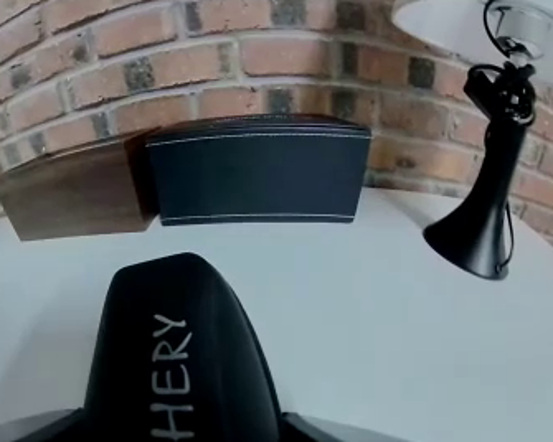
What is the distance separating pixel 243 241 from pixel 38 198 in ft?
0.81

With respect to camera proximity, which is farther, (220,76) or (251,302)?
(220,76)

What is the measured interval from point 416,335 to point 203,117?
1.125 feet

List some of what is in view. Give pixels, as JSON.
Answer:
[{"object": "black SHERY glasses case", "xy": [177, 421]}]

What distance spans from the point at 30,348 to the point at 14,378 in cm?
2.7

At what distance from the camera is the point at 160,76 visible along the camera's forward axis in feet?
1.01

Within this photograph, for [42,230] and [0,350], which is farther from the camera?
[42,230]

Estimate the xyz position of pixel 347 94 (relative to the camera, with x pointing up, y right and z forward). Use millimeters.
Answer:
(171, 100, 353)

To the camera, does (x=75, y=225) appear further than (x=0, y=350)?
Yes

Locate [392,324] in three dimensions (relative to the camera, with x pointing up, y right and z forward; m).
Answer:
(-0.066, 0.084, 0.168)

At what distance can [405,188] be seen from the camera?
41.9 centimetres

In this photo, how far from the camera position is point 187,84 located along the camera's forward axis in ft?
1.05

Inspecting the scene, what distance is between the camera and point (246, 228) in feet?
0.87

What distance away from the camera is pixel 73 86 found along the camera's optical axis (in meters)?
0.28

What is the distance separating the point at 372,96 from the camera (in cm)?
35.6

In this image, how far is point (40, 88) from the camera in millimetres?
267

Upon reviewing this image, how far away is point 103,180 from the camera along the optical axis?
0.724ft

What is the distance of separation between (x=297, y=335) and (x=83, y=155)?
0.841ft
